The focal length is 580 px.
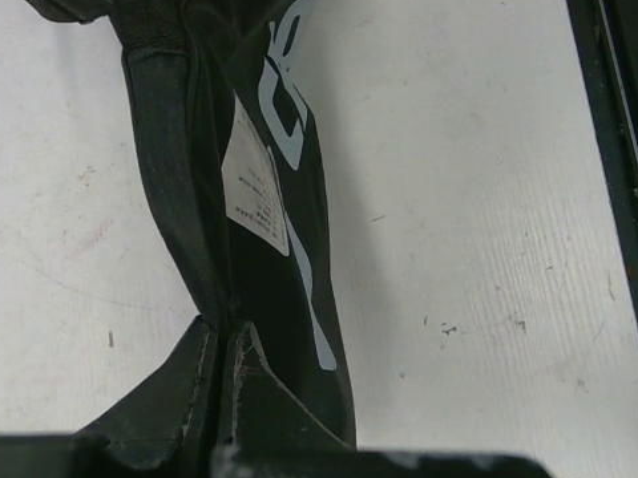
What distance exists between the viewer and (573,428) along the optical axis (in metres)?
0.370

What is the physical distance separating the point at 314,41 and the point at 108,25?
16.2cm

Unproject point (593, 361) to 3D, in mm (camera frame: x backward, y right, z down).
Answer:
(-373, 167, 76)

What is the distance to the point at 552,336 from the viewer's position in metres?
0.377

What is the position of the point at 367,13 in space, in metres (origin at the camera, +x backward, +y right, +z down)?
(-0.413, 0.032, -0.156)

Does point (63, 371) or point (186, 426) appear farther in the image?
point (63, 371)

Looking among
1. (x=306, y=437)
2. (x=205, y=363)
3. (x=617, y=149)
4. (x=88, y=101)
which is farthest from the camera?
(x=88, y=101)

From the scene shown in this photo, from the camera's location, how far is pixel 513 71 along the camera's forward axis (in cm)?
39.8

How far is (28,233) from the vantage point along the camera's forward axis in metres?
0.424

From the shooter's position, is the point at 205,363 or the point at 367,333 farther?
the point at 367,333

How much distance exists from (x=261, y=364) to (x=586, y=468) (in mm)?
331

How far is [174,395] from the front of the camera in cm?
9.1

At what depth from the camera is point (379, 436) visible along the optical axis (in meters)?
0.380

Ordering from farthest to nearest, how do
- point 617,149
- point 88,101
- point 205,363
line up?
point 88,101 → point 617,149 → point 205,363

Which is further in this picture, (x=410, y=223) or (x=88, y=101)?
(x=88, y=101)

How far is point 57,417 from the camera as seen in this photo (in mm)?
405

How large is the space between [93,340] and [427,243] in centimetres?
24.9

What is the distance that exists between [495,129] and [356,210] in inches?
4.05

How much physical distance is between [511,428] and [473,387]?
3.3 centimetres

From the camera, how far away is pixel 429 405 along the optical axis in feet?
1.245

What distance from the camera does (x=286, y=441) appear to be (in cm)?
7.6

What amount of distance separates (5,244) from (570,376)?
412mm

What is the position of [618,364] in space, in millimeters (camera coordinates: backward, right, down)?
(-372, 181, 77)
